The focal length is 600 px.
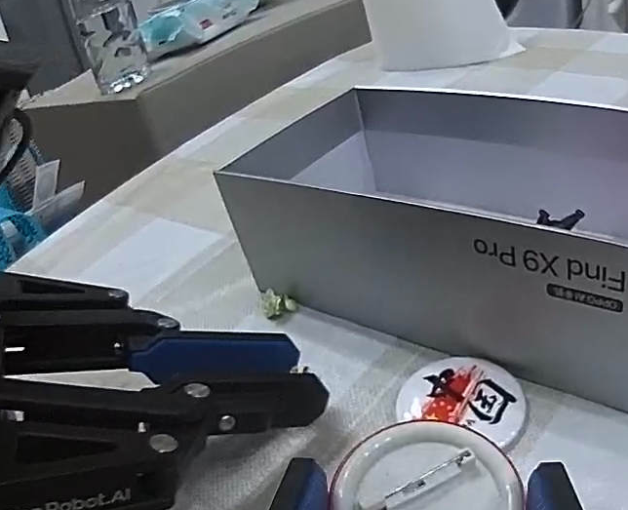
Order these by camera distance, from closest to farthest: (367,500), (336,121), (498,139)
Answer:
(367,500), (498,139), (336,121)

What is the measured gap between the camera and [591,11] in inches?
49.62

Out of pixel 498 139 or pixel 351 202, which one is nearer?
pixel 351 202

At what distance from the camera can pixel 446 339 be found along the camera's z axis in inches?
8.28

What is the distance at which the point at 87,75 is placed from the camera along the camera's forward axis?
781mm

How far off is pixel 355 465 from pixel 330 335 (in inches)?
4.79

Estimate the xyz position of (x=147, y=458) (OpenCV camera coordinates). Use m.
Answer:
(-0.040, 0.046, 0.132)

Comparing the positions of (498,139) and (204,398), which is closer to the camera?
(204,398)

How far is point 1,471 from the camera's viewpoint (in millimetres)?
113

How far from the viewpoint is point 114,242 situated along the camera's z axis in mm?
380

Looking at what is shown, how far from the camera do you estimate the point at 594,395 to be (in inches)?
6.85

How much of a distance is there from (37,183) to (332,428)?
389 mm

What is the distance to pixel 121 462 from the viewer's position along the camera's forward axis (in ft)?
0.419

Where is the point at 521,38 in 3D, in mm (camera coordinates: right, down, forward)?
(199, -224, 555)

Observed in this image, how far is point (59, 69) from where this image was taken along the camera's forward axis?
2.191 meters

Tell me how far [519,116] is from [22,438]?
0.222 m

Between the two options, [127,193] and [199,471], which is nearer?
[199,471]

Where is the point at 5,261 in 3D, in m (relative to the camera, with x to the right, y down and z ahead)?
(-0.236, -0.001, 0.415)

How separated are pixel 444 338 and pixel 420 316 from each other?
0.039 ft

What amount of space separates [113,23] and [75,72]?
6.339 feet

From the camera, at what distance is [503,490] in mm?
111

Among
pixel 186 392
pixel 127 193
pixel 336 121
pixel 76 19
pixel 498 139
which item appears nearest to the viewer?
pixel 186 392

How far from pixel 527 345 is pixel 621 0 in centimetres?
117.5
